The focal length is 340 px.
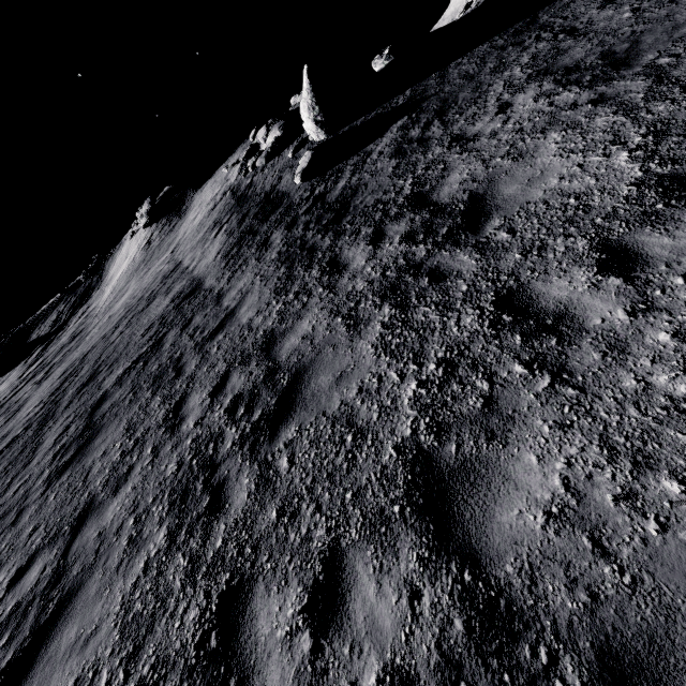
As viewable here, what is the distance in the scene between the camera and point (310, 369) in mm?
4988

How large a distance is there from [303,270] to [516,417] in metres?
5.79

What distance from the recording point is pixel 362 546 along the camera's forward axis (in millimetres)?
2857

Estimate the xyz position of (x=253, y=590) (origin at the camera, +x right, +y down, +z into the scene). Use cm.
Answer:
(-81, 224, 311)

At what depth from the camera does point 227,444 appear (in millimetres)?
4812

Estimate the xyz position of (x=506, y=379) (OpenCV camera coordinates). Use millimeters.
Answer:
(1522, 344, 3193)

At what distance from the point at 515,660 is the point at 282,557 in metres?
1.97

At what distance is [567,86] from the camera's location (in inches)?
253

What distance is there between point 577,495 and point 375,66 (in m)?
17.4

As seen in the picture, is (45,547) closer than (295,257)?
Yes

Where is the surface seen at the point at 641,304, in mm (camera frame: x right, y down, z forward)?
(2608, -332, 2996)

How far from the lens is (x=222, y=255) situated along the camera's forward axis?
11.9m

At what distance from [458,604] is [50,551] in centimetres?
635

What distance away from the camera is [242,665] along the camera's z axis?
272cm

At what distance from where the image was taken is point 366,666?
230cm

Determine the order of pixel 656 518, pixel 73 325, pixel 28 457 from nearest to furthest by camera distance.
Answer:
1. pixel 656 518
2. pixel 28 457
3. pixel 73 325

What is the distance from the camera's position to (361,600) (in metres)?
2.58

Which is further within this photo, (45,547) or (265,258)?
(265,258)

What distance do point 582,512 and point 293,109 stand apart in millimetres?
20145

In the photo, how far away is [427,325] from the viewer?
4.28 meters

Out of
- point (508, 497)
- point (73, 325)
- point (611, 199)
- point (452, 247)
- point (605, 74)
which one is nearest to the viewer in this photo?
point (508, 497)

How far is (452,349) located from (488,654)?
8.26 ft

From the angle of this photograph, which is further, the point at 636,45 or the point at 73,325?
the point at 73,325
